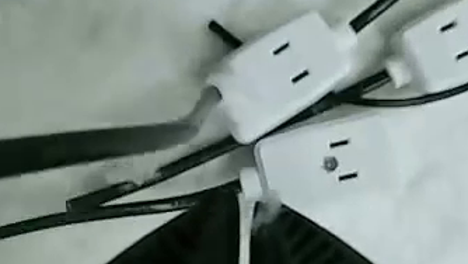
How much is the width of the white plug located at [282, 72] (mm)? 31 millimetres.
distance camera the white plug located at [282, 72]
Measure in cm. 24 centimetres.
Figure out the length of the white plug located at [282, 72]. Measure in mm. 59 millimetres.
